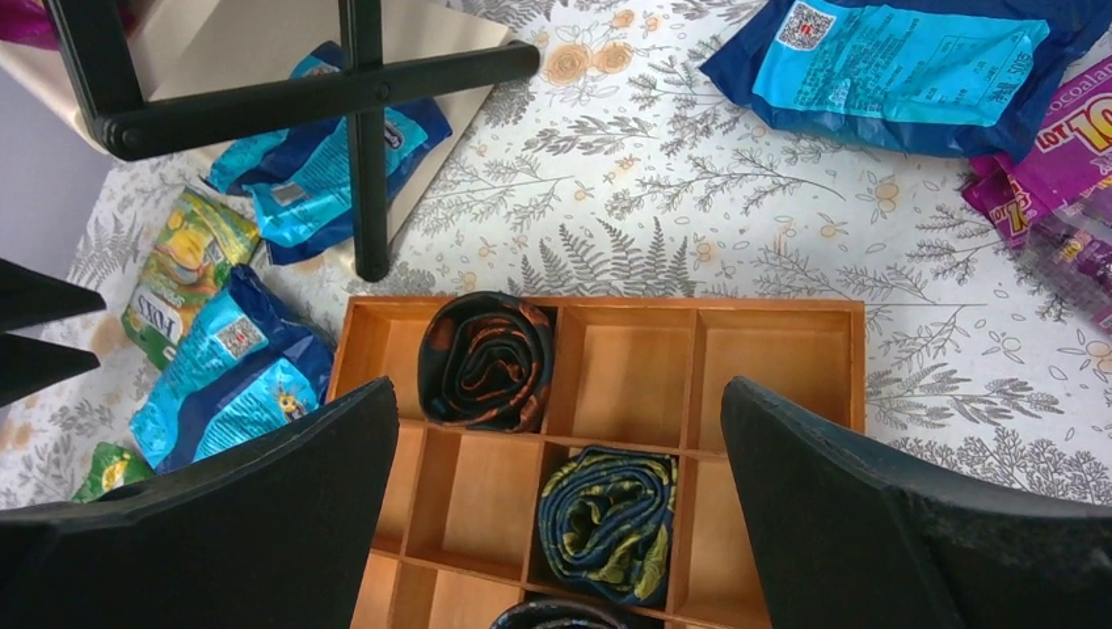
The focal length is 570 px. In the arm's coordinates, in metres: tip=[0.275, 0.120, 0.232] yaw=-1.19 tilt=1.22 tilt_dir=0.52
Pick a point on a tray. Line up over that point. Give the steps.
Tray: pixel (651, 353)
Spot straight below the gripper: (684, 451)
Error right in the picture ~ -0.024 m
Error up in the picture ~ 0.068 m
Picture right, in the arm's axes = (cos(yaw), sin(yaw)) = (cos(-1.19), sin(-1.19)) = (0.372, -0.928)
Picture up, in the arm's axes = (-sin(yaw), cos(yaw)) = (0.928, 0.372)
Move = error right * picture right + error up * picture up = -0.024 * (0.372, -0.928) + 0.068 * (0.928, 0.372) = (0.054, 0.048) m
Target = tip + move = (0.275, 0.120) + (0.054, 0.048) = (0.329, 0.168) m
Length of the move = sqrt(0.054**2 + 0.048**2) = 0.072 m
Lined up before moving (within 0.02 m)? 0.072 >= 0.02, so no
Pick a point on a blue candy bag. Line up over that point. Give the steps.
Blue candy bag: pixel (901, 75)
Spot straight below the gripper: (684, 451)
Error right in the picture ~ 0.143 m
Error up in the picture ~ 0.209 m
Picture right, in the arm's axes = (cos(yaw), sin(yaw)) = (cos(-1.19), sin(-1.19)) = (0.372, -0.928)
Picture up, in the arm's axes = (-sin(yaw), cos(yaw)) = (0.928, 0.372)
Move = error right * picture right + error up * picture up = 0.143 * (0.372, -0.928) + 0.209 * (0.928, 0.372) = (0.247, -0.055) m
Target = tip + move = (0.275, 0.120) + (0.247, -0.055) = (0.522, 0.065) m
Length of the move = sqrt(0.247**2 + (-0.055)**2) = 0.253 m
Lined up before moving (within 0.02 m)? 0.253 >= 0.02, so no
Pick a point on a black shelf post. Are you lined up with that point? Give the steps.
Black shelf post: pixel (144, 130)
Spot straight below the gripper: (684, 451)
Error right in the picture ~ -0.228 m
Error up in the picture ~ 0.153 m
Picture right, in the arm's axes = (cos(yaw), sin(yaw)) = (cos(-1.19), sin(-1.19)) = (0.372, -0.928)
Picture up, in the arm's axes = (-sin(yaw), cos(yaw)) = (0.928, 0.372)
Move = error right * picture right + error up * picture up = -0.228 * (0.372, -0.928) + 0.153 * (0.928, 0.372) = (0.057, 0.269) m
Target = tip + move = (0.275, 0.120) + (0.057, 0.269) = (0.332, 0.389) m
Length of the move = sqrt(0.057**2 + 0.269**2) = 0.275 m
Lined up (within 0.02 m)? 0.275 >= 0.02, so no
